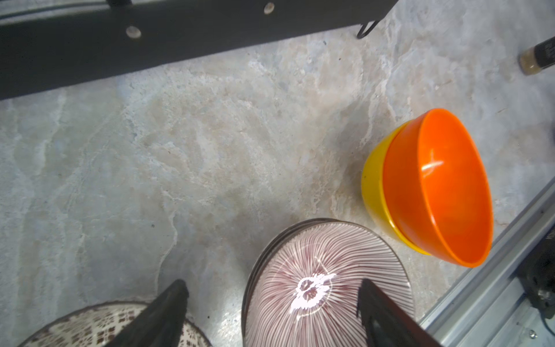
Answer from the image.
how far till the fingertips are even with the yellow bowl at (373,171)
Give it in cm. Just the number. 9.1
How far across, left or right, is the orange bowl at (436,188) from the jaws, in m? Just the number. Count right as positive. 0.165
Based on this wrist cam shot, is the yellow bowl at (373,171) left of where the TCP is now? no
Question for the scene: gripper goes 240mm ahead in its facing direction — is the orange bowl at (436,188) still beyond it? no
